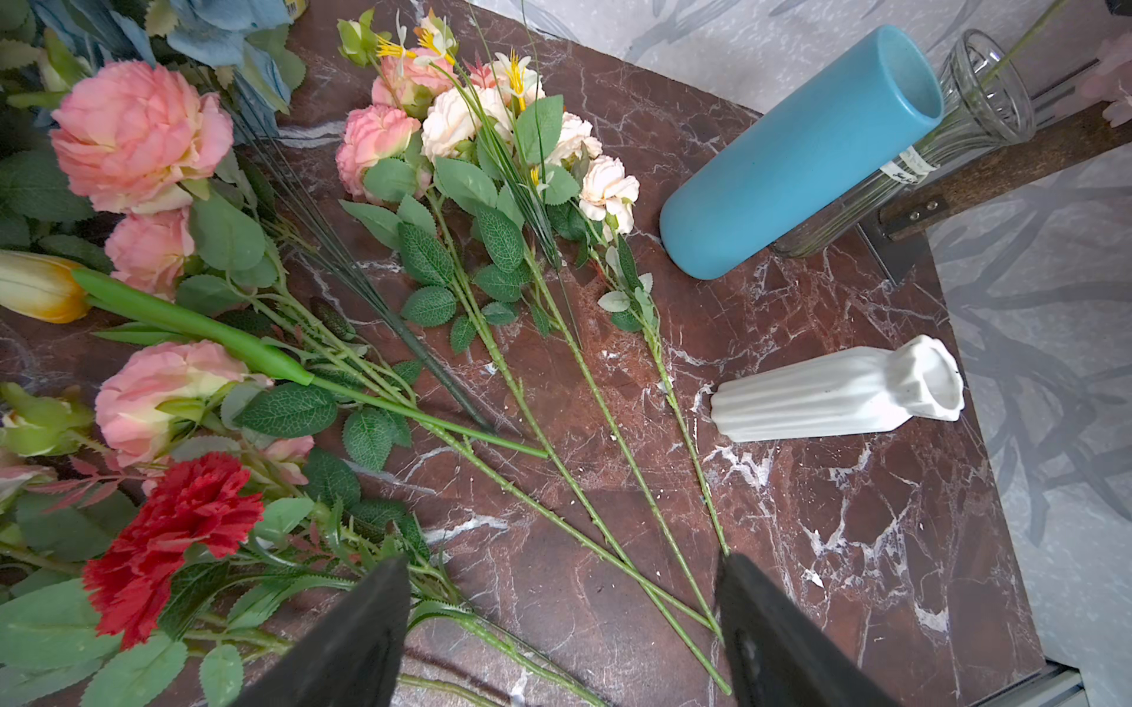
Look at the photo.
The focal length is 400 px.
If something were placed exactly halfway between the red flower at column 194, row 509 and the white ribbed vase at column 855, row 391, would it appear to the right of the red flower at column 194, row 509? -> yes
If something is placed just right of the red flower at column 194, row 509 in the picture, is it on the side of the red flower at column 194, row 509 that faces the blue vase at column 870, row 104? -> yes
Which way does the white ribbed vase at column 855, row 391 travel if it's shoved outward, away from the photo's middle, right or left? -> right
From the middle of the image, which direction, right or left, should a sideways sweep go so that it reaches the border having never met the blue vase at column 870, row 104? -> left
